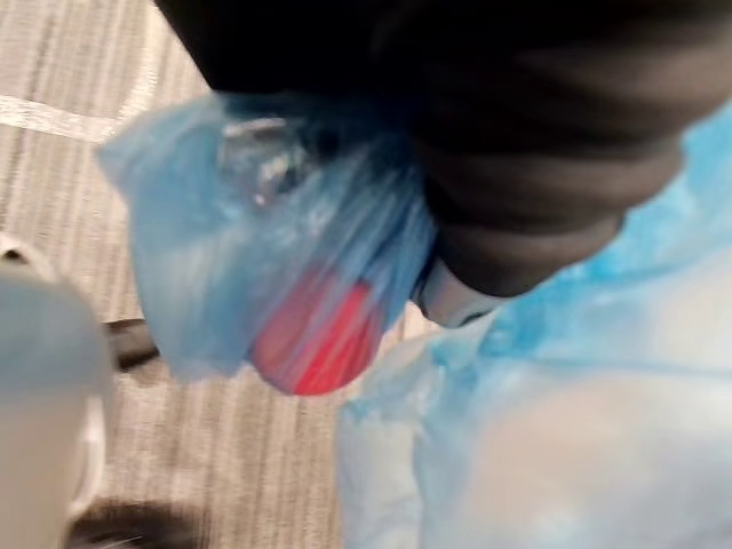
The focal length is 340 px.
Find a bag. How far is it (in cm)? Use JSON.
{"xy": [283, 231], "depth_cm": 7.1}
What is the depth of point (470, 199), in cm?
6.1
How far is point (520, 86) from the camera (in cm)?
4.6
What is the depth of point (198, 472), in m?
0.512
